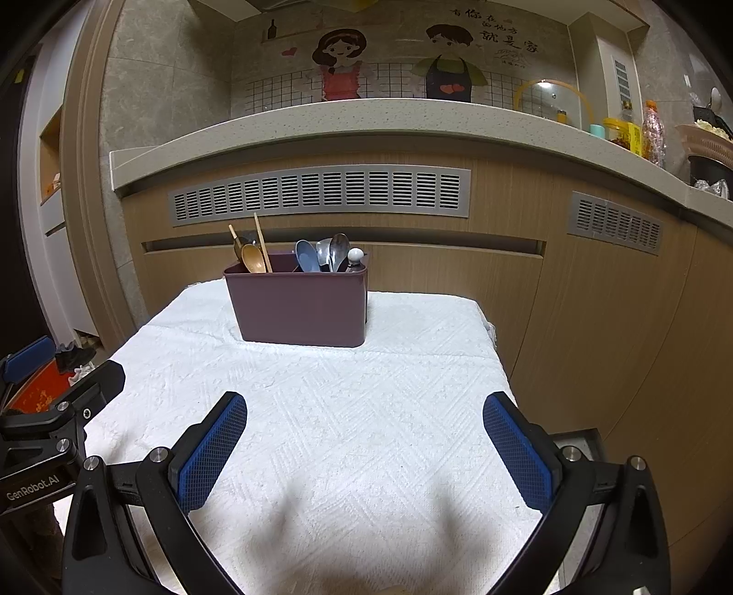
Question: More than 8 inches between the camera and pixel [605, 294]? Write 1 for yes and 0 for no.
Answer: 1

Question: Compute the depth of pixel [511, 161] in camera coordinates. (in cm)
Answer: Around 36.0 centimetres

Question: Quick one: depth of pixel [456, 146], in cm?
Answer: Around 36.7 centimetres

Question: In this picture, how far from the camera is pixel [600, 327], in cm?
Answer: Around 45.9 centimetres

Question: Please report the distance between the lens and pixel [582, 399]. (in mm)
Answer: Around 562 millimetres

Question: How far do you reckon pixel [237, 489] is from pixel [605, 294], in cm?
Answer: Around 67.6 centimetres

